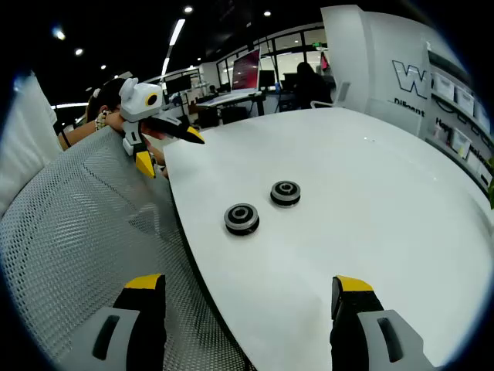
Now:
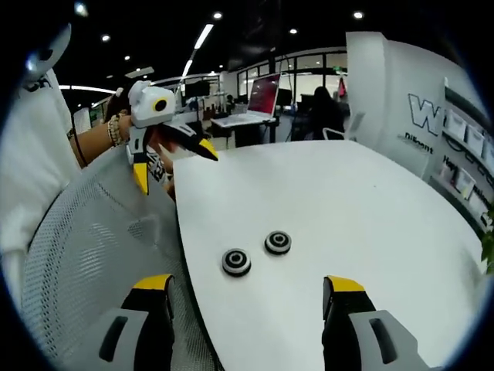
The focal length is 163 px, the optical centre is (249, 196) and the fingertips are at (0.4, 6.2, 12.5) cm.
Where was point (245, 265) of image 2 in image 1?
[251, 219]
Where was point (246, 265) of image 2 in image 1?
[252, 220]
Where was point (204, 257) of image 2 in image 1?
[203, 220]
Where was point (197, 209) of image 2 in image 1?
[191, 179]
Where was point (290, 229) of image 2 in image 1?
[296, 180]
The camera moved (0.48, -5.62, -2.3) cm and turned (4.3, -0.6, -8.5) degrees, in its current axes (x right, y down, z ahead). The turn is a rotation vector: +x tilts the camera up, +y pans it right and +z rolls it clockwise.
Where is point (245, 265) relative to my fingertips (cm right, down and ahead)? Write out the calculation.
In image 1: (251, 219)
Lens distortion: too large to triangulate
Estimated depth ≈ 21.8 cm
Right of the camera ≈ -0.6 cm
Down from the camera ≈ 9.8 cm
Offset = (right, down, depth) − fingertips = (-0.6, 9.8, 21.8) − (0.4, 6.2, 12.5) = (-1.0, 3.6, 9.3) cm
Between the fingers? no
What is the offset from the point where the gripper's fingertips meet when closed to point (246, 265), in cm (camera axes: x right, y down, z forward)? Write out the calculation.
In image 1: (252, 220)
Lens distortion: too large to triangulate
Estimated depth ≈ 21.7 cm
Right of the camera ≈ -0.4 cm
Down from the camera ≈ 9.8 cm
Offset = (right, down, depth) − fingertips = (-0.4, 9.8, 21.7) − (0.4, 6.2, 12.5) = (-0.8, 3.6, 9.2) cm
Between the fingers? no
